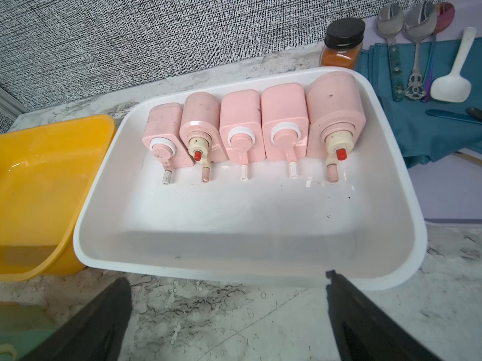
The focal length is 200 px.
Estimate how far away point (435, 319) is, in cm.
18.2
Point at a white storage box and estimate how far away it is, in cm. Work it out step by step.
Pixel: (274, 228)
Endpoints: (101, 165), (410, 181)
Apparent size = sqrt((410 - 101)^2 + (181 - 165)^2) = 309 px
Real size ≈ 36.1 cm
Distance from the camera = focal length * real size / apparent size = 200 * 36.1 / 309 = 23.4 cm
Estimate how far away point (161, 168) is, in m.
0.349
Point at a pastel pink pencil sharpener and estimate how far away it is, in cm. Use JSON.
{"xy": [161, 140], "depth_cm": 28.3}
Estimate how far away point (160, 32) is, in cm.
47.0
